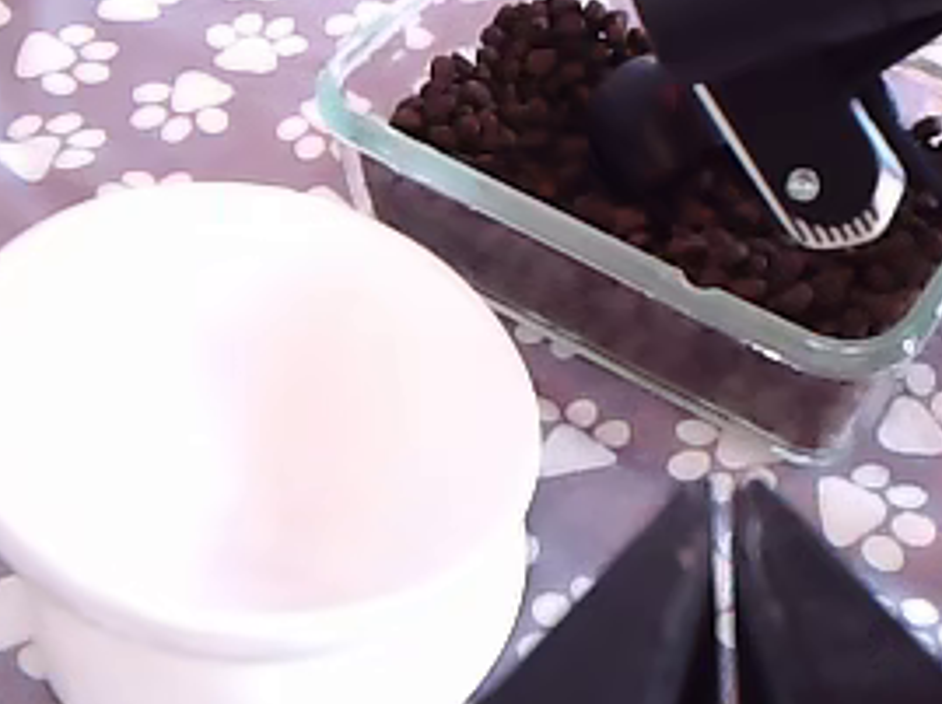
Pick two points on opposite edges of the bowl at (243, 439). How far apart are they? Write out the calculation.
Actual size ≈ 12.2 cm
Opposite edges: (24, 584), (509, 347)
Apparent size = √((509 - 24)² + (584 - 347)²) = 540 px
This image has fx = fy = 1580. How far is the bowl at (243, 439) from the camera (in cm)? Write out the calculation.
Depth = focal length × actual size / apparent size = 1580 × 12.2 / 540 = 35.7 cm
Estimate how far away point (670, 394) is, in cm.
44.1
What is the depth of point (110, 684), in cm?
34.8
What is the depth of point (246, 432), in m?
0.385
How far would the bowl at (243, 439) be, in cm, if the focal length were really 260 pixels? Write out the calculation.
Depth = focal length × actual size / apparent size = 260 × 12.2 / 540 = 5.9 cm
